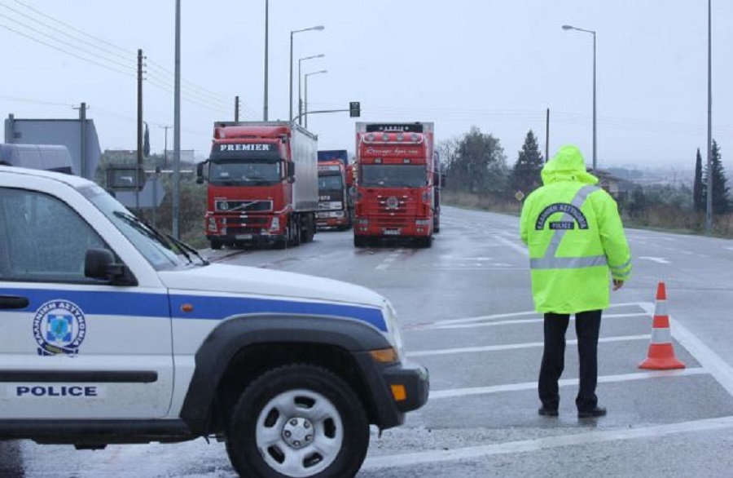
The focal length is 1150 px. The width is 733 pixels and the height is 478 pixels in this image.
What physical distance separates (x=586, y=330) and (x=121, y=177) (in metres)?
21.6

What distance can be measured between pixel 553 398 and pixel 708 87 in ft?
149

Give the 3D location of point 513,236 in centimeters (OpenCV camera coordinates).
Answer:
(562, -8, 4406)

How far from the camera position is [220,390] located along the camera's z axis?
6.39m

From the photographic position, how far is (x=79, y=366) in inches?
238

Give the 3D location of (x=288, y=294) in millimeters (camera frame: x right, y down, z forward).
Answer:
(-424, 304, 6293)

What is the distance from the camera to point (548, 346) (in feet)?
28.7

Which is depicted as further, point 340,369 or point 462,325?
point 462,325

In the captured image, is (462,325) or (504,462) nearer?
(504,462)

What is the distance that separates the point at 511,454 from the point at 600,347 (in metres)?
5.28

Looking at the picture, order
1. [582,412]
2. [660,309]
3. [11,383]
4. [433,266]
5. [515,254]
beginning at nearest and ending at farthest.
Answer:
[11,383], [582,412], [660,309], [433,266], [515,254]

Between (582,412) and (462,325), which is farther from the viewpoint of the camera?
(462,325)

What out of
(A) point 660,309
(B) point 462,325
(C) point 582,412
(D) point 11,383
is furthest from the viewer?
(B) point 462,325

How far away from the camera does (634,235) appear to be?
4925 centimetres

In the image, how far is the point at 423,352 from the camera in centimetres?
1211

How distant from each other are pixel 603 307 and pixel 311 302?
3052mm

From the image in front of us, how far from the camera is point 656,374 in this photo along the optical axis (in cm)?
1054

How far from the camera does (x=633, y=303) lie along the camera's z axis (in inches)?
687

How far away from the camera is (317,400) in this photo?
6.29 metres

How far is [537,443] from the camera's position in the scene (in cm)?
780

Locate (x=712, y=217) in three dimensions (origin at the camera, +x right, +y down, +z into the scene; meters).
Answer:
(17.88, -1.12, 59.66)

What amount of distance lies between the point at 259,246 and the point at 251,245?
91 centimetres

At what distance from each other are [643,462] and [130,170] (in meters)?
22.0
